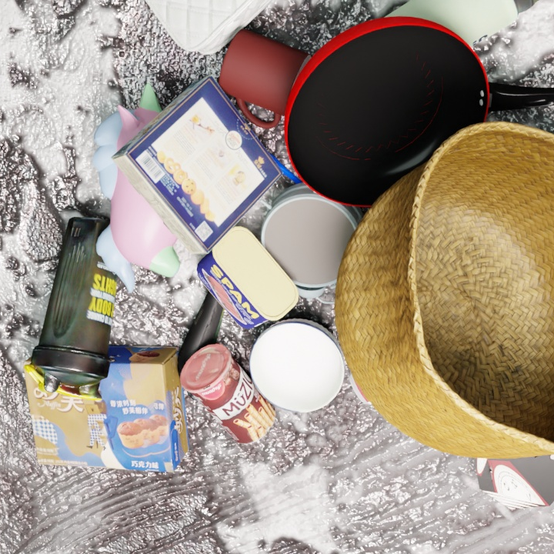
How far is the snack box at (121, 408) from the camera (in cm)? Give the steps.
Edges: (29, 406), (185, 406)
Real span across the view ≈ 21.4 cm
Span in pixels = 185 − 29 = 156 px
Focal length ≈ 710 px
Distance from the camera = focal length × real span ÷ span in pixels = 710 × 21.4 ÷ 156 = 97.4 cm
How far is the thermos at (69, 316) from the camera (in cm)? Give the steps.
Edges: (85, 217), (68, 390)
Real span across the view ≈ 21.8 cm
Span in pixels = √((85 − 68)² + (390 − 217)²) = 174 px
Distance from the camera = focal length × real span ÷ span in pixels = 710 × 21.8 ÷ 174 = 89.0 cm
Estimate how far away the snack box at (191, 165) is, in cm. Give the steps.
Edges: (156, 117), (243, 216)
Real span across the view ≈ 14.9 cm
Span in pixels = √((243 − 156)² + (216 − 117)²) = 132 px
Distance from the camera = focal length × real span ÷ span in pixels = 710 × 14.9 ÷ 132 = 80.1 cm
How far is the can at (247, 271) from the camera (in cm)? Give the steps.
Edges: (216, 244), (279, 320)
Real span across the view ≈ 11.9 cm
Span in pixels = √((279 − 216)² + (320 − 244)²) = 99 px
Distance from the camera = focal length × real span ÷ span in pixels = 710 × 11.9 ÷ 99 = 85.3 cm
